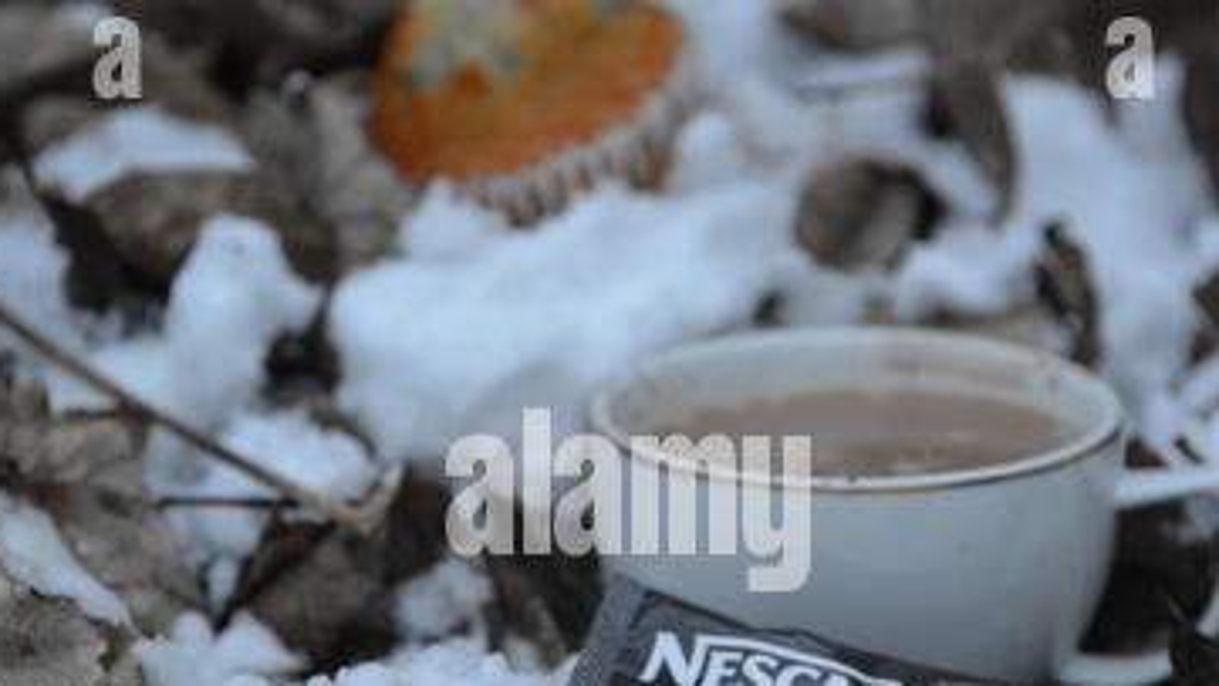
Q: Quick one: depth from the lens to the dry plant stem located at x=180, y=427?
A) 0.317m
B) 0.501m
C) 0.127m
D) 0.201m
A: B) 0.501m
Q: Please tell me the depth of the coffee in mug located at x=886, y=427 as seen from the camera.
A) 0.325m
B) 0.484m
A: B) 0.484m
